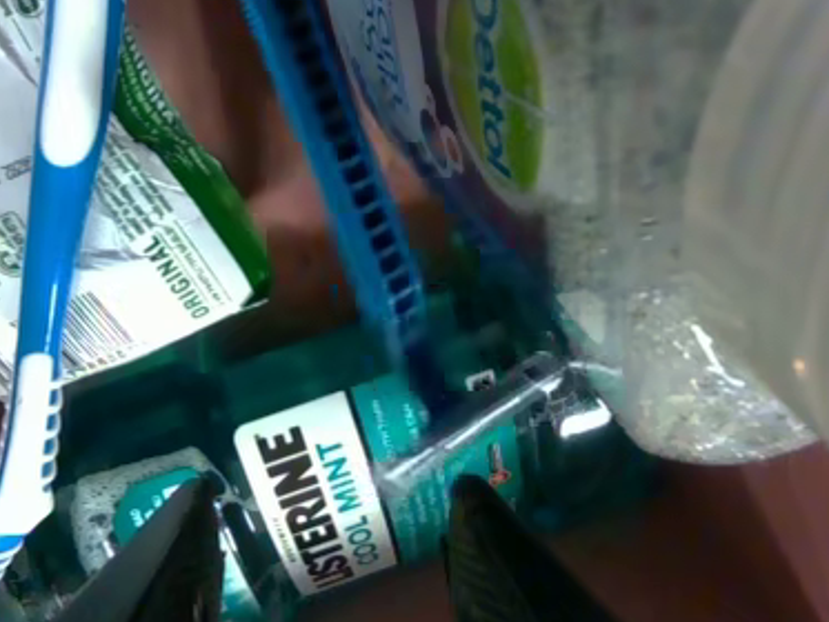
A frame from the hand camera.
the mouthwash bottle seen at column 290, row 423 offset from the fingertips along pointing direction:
5 centimetres
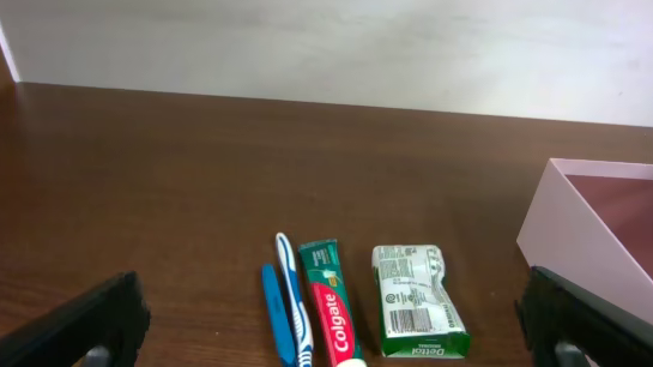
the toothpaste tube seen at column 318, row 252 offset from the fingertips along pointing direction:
19 centimetres
